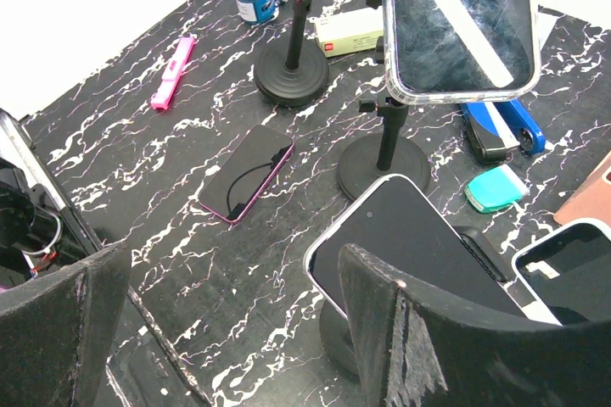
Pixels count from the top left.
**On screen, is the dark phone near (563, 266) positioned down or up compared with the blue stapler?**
down

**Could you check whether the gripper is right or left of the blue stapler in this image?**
left

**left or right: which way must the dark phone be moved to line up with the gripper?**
left

